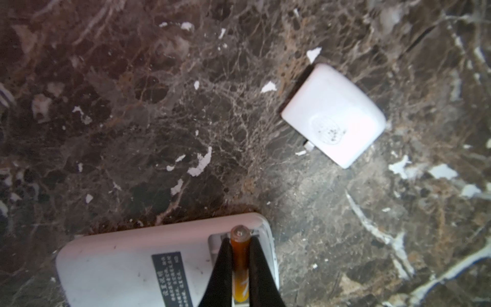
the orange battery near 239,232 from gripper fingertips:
0.5 inches
